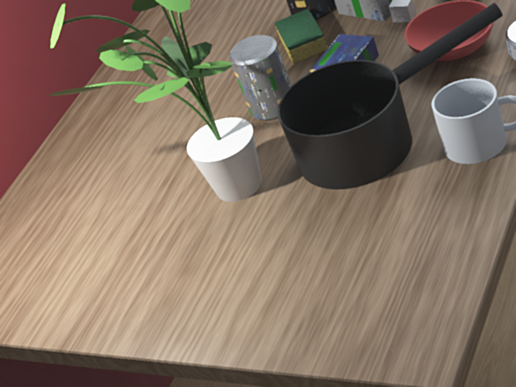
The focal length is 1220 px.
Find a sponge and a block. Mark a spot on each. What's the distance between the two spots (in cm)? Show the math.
Sponge: pixel (301, 35), depth ≈ 193.7 cm
Block: pixel (402, 10), depth ≈ 192.3 cm
Offset in the image plane ≈ 16.3 cm
Depth offset = 193.7 − 192.3 = 1.4 cm
Total distance = √(offset in the image plane² + depth offset²) = √(16.3² + 1.4²) = 16.4 cm
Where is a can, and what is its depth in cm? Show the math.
Pixel: (260, 75)
Edge pixels: (248, 38), (276, 118)
Apparent size = √((276 − 248)² + (118 − 38)²) = 85 px
True size ≈ 12.6 cm
Depth = focal length × true size ÷ apparent size = 1220 × 12.6 ÷ 85 = 180.8 cm
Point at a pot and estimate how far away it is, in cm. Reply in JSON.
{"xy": [354, 105], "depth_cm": 176.7}
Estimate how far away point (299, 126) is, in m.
1.743
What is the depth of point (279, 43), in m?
2.002
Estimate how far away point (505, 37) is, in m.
1.762
